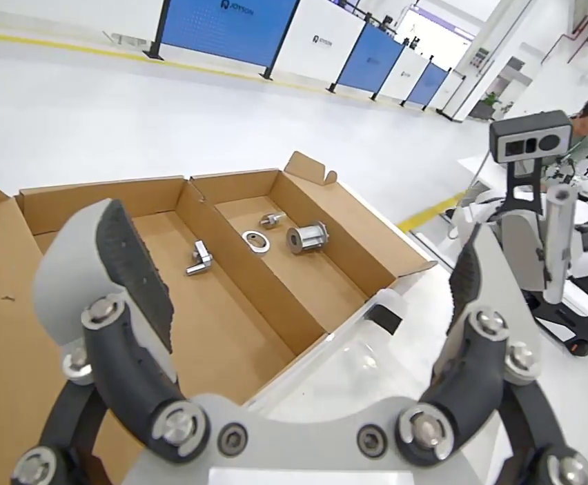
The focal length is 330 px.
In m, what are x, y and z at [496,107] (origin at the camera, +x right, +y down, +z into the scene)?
(4.270, -2.830, 6.531)

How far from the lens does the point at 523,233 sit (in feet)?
0.792

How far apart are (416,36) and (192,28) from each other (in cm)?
480.0

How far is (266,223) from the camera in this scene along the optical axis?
0.599 metres

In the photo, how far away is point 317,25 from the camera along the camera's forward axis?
376.2cm

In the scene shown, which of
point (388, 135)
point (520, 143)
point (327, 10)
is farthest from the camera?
point (388, 135)

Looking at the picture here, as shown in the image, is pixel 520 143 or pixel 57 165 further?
pixel 57 165

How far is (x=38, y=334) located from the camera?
0.878 ft

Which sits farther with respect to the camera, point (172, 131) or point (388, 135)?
point (388, 135)

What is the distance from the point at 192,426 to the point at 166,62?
3372 mm

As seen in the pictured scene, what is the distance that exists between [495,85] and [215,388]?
8112 millimetres

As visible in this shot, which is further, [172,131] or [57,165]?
[172,131]

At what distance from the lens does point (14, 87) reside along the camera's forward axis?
1639 millimetres

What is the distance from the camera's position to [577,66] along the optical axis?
546.3cm

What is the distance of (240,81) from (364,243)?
324.4 cm

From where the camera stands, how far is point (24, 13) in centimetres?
201.3

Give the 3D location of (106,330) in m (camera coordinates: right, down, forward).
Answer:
(-0.040, 0.018, 0.071)

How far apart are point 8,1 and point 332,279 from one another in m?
2.847

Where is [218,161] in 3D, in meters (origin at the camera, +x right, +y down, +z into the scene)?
(-0.471, -0.506, 2.035)

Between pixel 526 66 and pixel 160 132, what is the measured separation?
24.149 feet

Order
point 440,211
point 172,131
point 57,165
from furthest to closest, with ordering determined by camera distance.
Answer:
1. point 440,211
2. point 172,131
3. point 57,165

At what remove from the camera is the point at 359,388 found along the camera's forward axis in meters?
0.442

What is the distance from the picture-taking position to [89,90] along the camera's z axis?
6.353 ft
